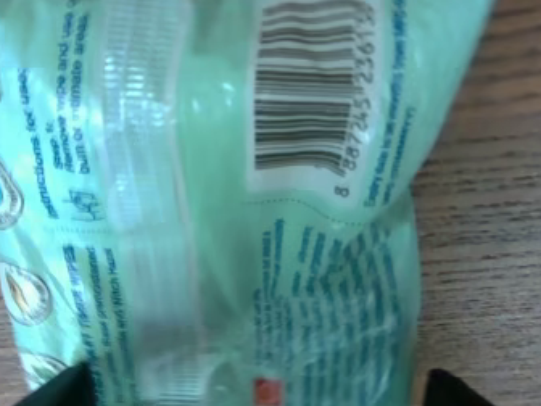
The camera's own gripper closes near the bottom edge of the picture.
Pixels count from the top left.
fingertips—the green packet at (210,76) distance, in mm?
59 millimetres
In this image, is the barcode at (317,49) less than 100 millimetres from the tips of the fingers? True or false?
true
